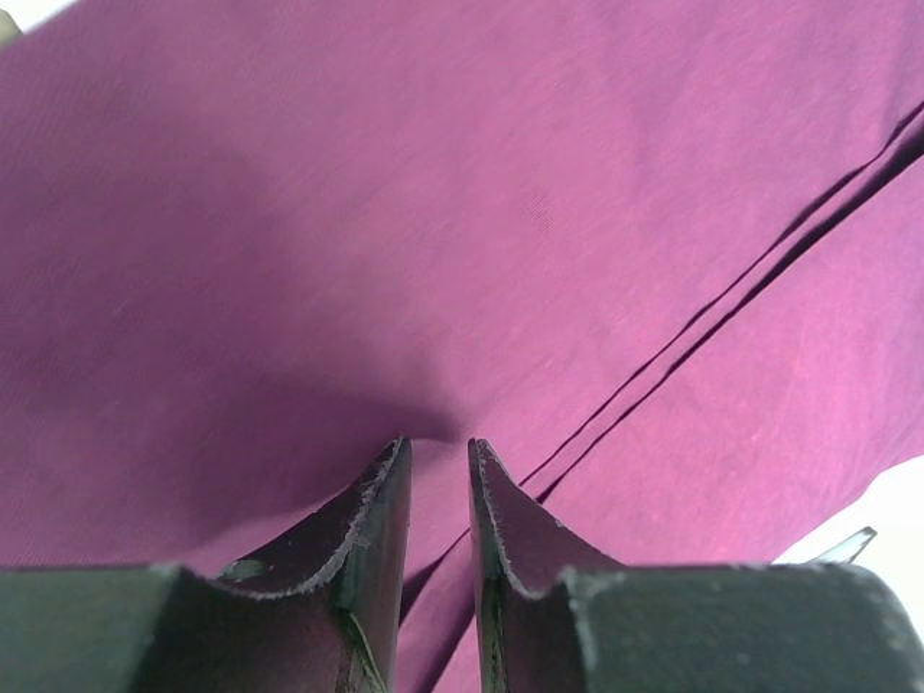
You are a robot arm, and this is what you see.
How far is the deep plum-purple cloth sheet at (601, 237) from me, looking through this camera?
~15.0 centimeters
sideways offset the deep plum-purple cloth sheet vs gripper
right 4.3 centimeters
